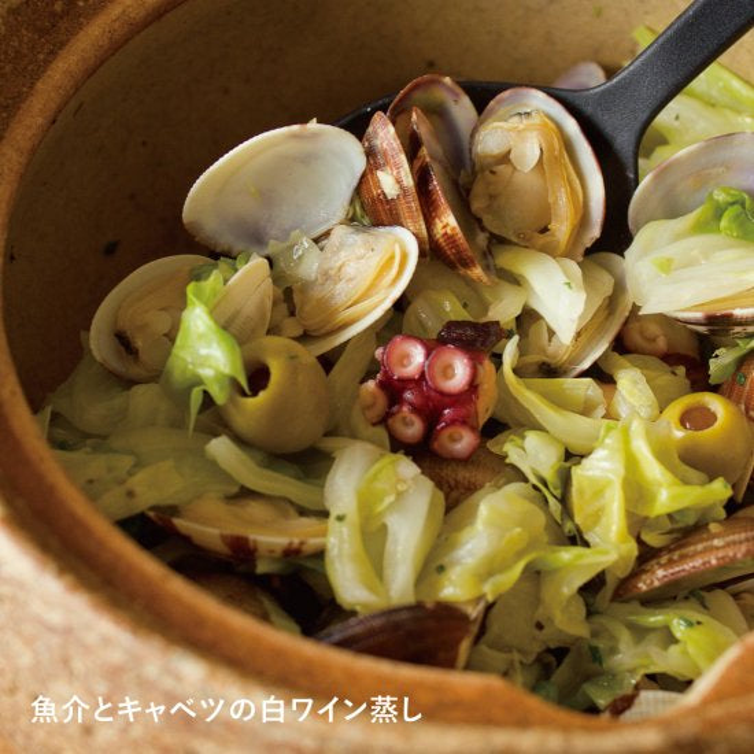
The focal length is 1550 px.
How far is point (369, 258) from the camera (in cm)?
30.0
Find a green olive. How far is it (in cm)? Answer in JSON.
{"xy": [280, 396], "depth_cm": 27.6}
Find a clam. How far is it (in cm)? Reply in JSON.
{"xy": [161, 309], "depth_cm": 29.9}
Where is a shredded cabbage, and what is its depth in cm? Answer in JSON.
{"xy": [639, 492], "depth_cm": 28.0}
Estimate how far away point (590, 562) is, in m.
0.272
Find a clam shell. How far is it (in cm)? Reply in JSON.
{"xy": [276, 188], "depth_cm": 30.9}
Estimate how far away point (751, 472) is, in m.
0.297
